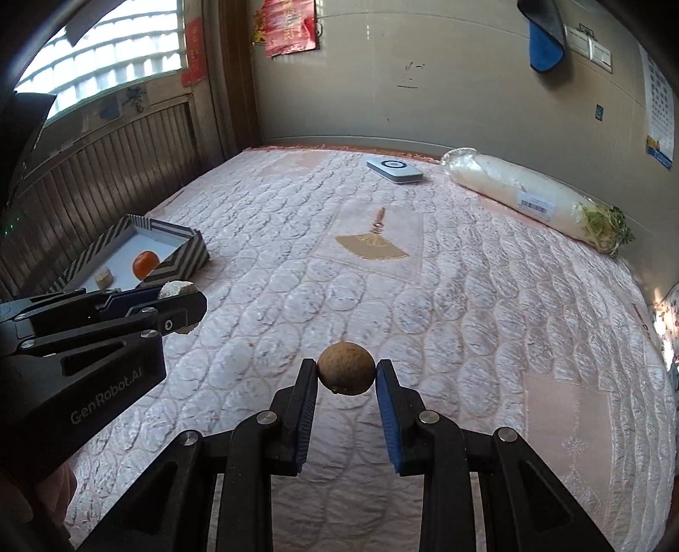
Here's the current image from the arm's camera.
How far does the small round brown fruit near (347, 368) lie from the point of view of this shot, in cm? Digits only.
11.4
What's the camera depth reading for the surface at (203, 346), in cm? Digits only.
17.9
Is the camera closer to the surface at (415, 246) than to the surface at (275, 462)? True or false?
false
